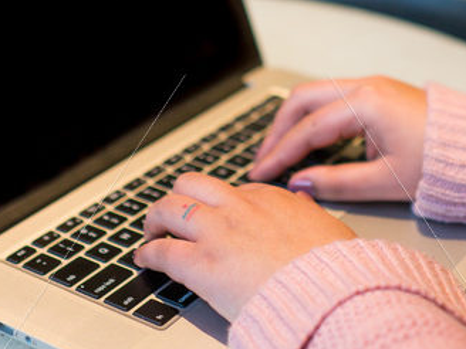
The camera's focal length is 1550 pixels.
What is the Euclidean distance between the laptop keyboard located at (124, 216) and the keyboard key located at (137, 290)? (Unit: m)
0.086 m
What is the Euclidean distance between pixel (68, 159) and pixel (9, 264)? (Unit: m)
0.116 m
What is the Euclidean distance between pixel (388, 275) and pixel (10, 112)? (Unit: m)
0.307 m
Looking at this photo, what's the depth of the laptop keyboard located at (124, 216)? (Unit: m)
1.032 m
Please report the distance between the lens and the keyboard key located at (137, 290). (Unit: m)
0.954 m
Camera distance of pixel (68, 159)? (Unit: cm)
108.2 cm
